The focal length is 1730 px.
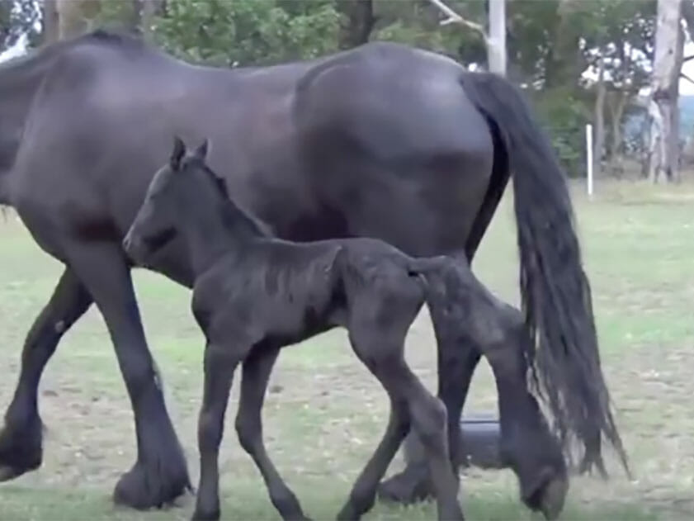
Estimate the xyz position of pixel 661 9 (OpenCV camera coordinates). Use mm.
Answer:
(7219, -5760, 39791)

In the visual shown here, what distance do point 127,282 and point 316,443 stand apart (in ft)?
8.24

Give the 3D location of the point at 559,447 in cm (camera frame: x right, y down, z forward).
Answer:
(77, 68, 628)

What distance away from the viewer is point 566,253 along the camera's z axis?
6.59 m

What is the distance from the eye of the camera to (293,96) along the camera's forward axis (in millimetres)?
6737

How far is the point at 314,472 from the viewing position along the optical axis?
27.6 ft

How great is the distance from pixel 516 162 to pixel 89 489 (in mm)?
2691

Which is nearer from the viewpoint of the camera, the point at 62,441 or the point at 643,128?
the point at 62,441

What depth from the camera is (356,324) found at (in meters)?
5.67

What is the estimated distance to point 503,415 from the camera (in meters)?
6.22

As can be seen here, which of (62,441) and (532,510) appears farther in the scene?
(62,441)

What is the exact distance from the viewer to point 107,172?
6886mm

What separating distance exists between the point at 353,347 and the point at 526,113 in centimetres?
140

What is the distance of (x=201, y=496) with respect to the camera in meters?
6.29

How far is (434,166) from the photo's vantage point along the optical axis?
6.43m

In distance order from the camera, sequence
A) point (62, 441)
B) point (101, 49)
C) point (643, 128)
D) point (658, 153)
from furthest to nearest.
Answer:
point (643, 128) → point (658, 153) → point (62, 441) → point (101, 49)

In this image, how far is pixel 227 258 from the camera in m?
6.02

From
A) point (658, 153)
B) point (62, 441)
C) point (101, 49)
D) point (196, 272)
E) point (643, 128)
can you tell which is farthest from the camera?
point (643, 128)

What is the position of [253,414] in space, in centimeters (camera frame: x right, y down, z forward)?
(-33, 55, 615)

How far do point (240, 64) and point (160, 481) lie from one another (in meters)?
31.7

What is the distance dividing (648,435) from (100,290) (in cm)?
361

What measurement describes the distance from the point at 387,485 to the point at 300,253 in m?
1.34

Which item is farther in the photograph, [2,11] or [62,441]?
[2,11]
